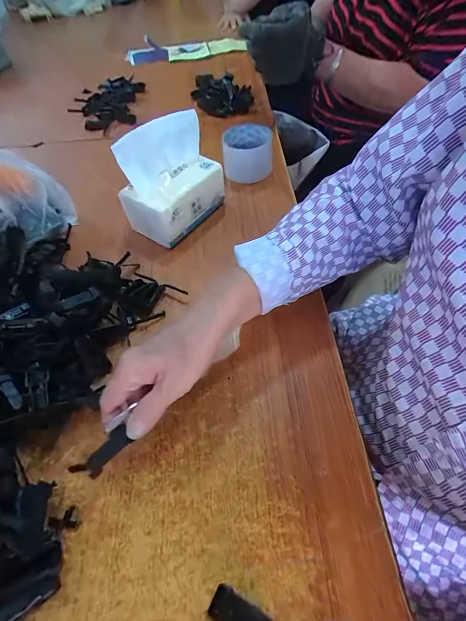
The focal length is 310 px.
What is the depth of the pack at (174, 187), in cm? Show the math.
Edge pixels: (142, 125), (192, 231)
Actual size ≈ 17.1 cm
Size in the image = √((192 - 142)² + (231 - 125)²) = 117 px
Distance = focal length · actual size / size in the image = 310 · 17.1 / 117 = 45.3 cm
